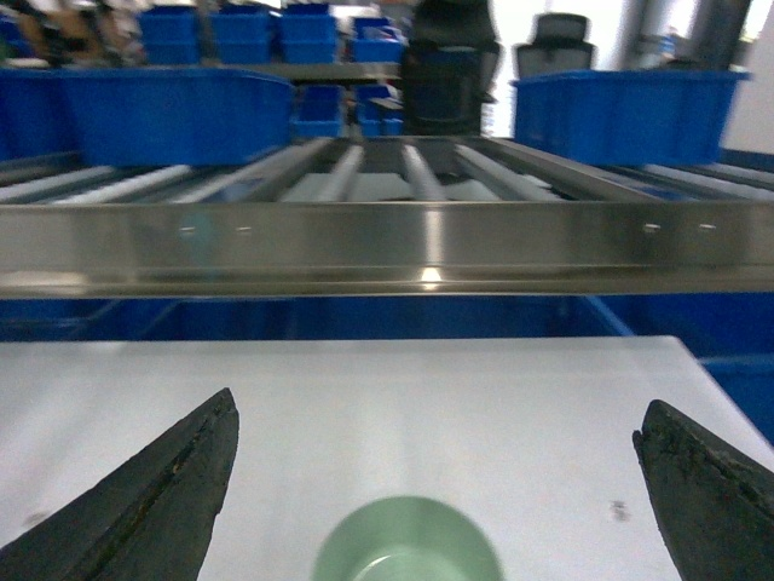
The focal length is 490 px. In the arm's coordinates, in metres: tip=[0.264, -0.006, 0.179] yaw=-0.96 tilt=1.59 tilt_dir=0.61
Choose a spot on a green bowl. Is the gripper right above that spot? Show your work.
Green bowl: at (410, 540)
Spot straight below the gripper: below the image
Error right in the image ≈ -0.001 m
Error up in the image ≈ 0.146 m
Image right, in the arm's axes = (cos(yaw), sin(yaw)) = (cos(-0.96), sin(-0.96)) = (0.574, -0.819)
Image up, in the arm's axes = (-sin(yaw), cos(yaw)) = (0.819, 0.574)
Move = error right * image right + error up * image up = -0.001 * (0.574, -0.819) + 0.146 * (0.819, 0.574) = (0.119, 0.085) m
New position = tip + move = (0.264, -0.006) + (0.119, 0.085) = (0.383, 0.079) m
Distance to move = sqrt(0.119^2 + 0.085^2) = 0.146 m
Lined up (within 0.02 m)? 0.146 >= 0.02, so no
